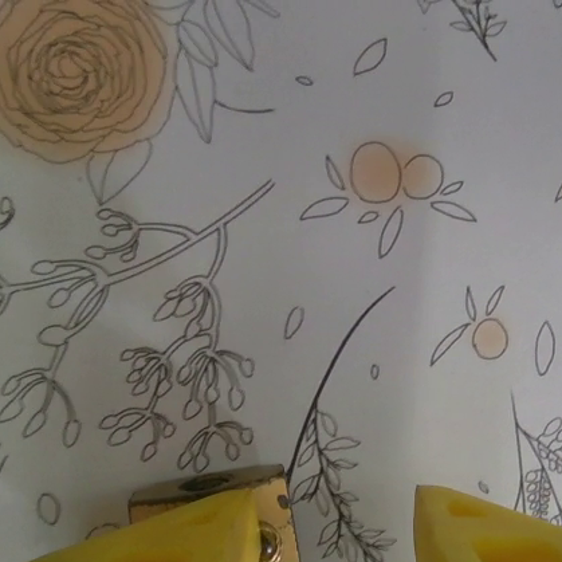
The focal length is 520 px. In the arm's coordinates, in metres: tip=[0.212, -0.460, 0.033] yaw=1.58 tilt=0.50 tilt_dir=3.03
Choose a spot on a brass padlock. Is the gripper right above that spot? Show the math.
Brass padlock: at (282, 515)
Where the gripper would land: (326, 491)
Gap right in the image: about -0.009 m
Gap up in the image: about -0.001 m
Image right, in the arm's axes = (cos(yaw), sin(yaw)) = (cos(1.58), sin(1.58)) = (-0.009, 1.000)
Image up, in the arm's axes = (-sin(yaw), cos(yaw)) = (-1.000, -0.009)
Move = gap right * image right + gap up * image up = -0.009 * (-0.009, 1.000) + (-0.001) * (-1.000, -0.009) = (0.001, -0.009) m
Target = tip + move = (0.212, -0.460) + (0.001, -0.009) = (0.213, -0.469) m
Length of the move = sqrt(0.001^2 + (-0.009)^2) = 0.009 m
Lined up (within 0.02 m)? 0.009 < 0.02, so yes
